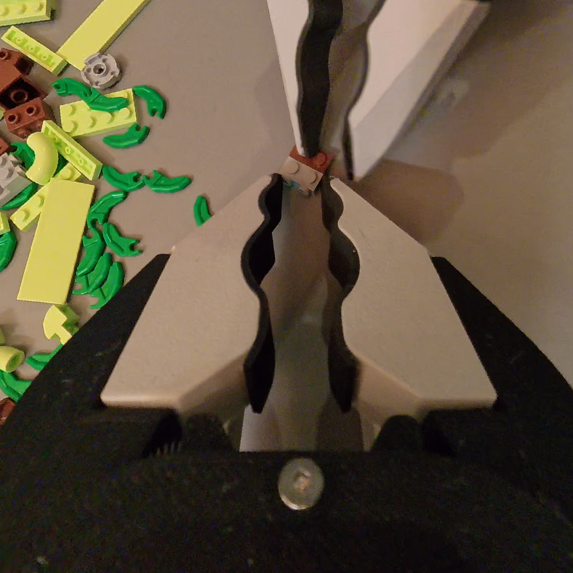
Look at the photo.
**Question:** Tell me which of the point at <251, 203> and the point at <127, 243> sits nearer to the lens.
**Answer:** The point at <251, 203>.

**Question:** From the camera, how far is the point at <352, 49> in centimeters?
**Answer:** About 15.0 centimetres.

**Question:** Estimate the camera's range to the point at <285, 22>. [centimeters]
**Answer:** About 10.6 centimetres.

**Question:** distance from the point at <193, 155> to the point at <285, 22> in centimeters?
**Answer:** About 6.8 centimetres.

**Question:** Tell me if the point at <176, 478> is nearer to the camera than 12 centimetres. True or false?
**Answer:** True.

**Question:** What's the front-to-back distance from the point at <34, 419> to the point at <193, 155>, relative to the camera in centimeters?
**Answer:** About 8.8 centimetres.

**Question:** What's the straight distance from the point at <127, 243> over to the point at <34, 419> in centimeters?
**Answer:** About 9.7 centimetres.

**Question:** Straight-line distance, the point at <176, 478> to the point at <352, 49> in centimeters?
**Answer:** About 16.4 centimetres.

